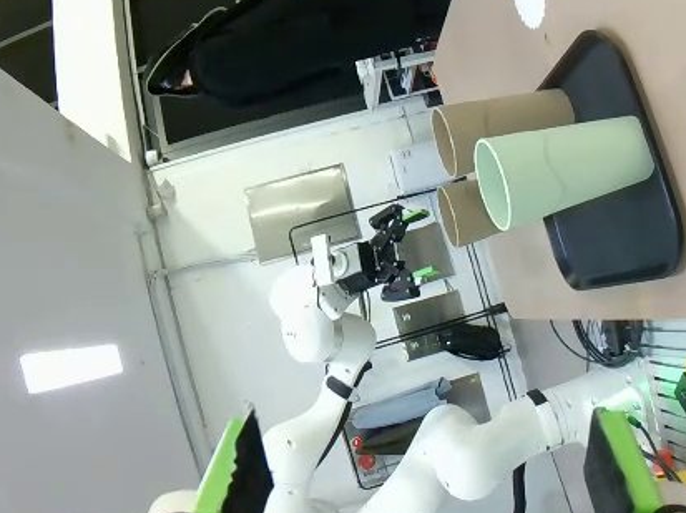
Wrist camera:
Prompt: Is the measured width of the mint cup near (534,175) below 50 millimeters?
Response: no

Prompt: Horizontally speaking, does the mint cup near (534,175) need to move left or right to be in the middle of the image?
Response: left

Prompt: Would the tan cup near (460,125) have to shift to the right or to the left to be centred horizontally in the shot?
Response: left

